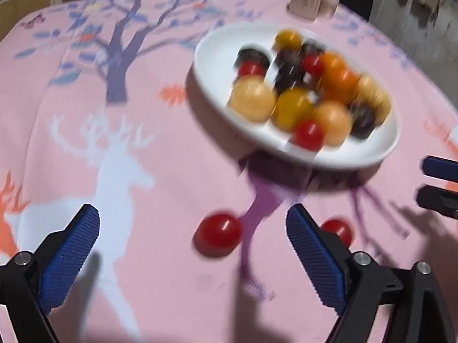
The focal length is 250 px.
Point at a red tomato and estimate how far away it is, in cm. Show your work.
Pixel: (217, 236)
Endpoints: (194, 234), (241, 234)
Span in pixels = 241 - 194 = 47 px
Physical span ≈ 3.1 cm
Distance = focal length × physical span / span in pixels = 250 × 3.1 / 47 = 16.5 cm
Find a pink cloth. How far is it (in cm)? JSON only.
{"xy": [86, 106], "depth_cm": 24.7}
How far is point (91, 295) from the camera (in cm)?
13.2
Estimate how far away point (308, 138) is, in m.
0.190
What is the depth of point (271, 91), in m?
0.221
